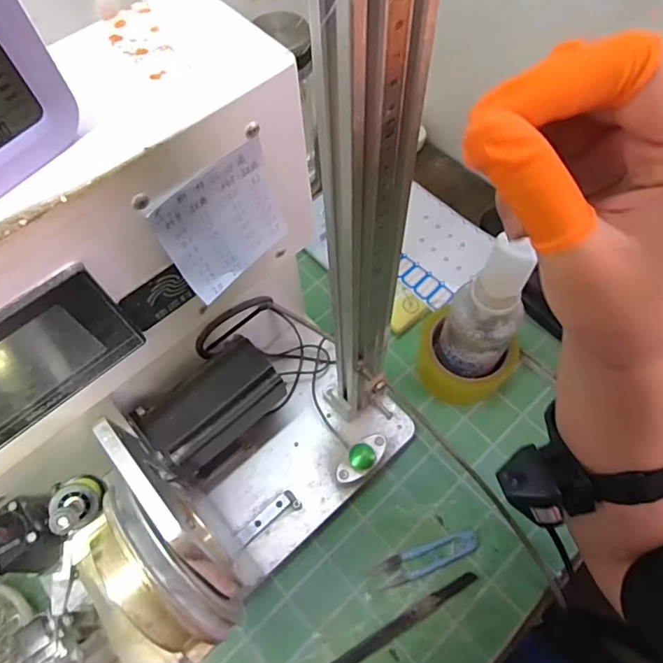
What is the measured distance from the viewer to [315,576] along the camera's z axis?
453mm

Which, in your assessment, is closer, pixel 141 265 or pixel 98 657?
pixel 141 265

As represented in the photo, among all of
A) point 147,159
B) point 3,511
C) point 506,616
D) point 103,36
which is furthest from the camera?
point 506,616

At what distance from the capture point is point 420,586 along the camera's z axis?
1.466ft

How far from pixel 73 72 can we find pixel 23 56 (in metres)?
0.060

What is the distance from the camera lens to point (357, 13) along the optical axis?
0.458ft

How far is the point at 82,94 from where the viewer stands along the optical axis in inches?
9.49

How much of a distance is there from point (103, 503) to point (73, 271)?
0.497 ft

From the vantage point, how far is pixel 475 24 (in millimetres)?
490

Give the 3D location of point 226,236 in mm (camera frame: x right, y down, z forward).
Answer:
(-63, -57, 299)

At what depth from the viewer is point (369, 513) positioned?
47.5cm

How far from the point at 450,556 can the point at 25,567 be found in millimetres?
354

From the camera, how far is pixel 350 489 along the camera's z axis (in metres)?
0.467

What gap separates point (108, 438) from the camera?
0.998 ft

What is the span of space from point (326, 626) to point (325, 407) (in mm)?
194

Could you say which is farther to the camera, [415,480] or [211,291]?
[415,480]

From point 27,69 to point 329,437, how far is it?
0.379m

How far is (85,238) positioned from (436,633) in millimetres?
420

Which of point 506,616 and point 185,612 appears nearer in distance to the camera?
point 185,612

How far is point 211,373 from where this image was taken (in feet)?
1.381

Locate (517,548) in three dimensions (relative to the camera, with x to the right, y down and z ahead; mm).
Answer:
(171, 200, 458)

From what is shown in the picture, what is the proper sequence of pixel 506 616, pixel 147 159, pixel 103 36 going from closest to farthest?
pixel 147 159 < pixel 103 36 < pixel 506 616

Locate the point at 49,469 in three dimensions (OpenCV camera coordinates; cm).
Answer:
(-23.8, 11.6, 42.0)
